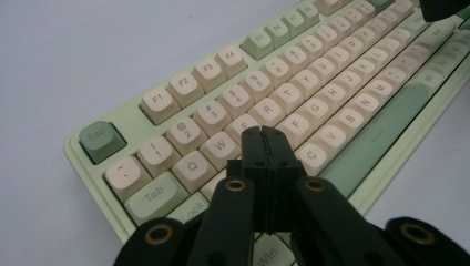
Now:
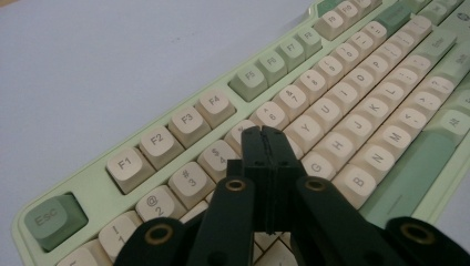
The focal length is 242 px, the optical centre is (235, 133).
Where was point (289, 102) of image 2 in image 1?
[293, 59]
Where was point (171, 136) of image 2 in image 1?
[195, 80]
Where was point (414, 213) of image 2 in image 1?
[394, 144]
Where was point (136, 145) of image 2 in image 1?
[166, 88]
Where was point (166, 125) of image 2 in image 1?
[191, 72]
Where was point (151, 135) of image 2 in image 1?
[178, 78]
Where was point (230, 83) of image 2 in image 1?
[241, 45]
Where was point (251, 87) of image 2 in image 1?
[260, 46]
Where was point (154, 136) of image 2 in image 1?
[181, 79]
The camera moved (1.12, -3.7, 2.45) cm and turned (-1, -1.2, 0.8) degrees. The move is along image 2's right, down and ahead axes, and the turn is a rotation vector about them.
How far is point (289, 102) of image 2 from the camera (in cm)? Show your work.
Same point in image 1: (293, 59)
Lens distortion: small
With the camera's turn undone = (293, 59) rotated by (1, 1.2, -0.8) degrees = (298, 53)
Shift in y = 53 - 102 = -49 px
Pixels from centre = 53 - 133 = -80 px
Depth = (focal length * move down - pixels from centre * move ahead) / shift = (242 * (-3.7) - (-80) * 2.45) / (-49) = (-895.4 - (-196)) / (-49) = -699.4 / (-49) = 14.3 cm
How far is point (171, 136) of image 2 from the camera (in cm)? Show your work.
Same point in image 1: (195, 80)
Lens distortion: small
With the camera's turn undone = (195, 80) rotated by (1, 1.2, -0.8) degrees = (199, 76)
Shift in y = 76 - 136 = -60 px
Pixels from centre = 76 - 133 = -57 px
Depth = (focal length * move down - pixels from centre * move ahead) / shift = (242 * (-3.7) - (-57) * 2.45) / (-60) = (-895.4 - (-139.65)) / (-60) = -755.75 / (-60) = 12.6 cm
